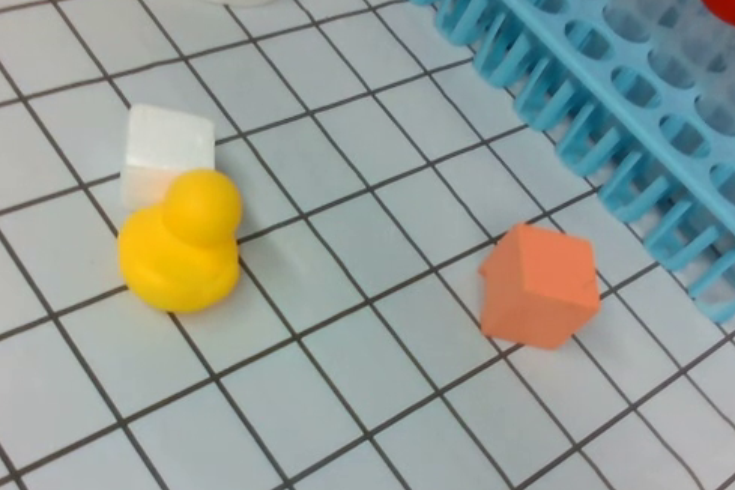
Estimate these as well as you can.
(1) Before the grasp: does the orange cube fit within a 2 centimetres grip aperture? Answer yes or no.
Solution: no
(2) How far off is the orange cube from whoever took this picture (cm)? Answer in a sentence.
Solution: The camera sees the orange cube at a depth of 36.1 centimetres.
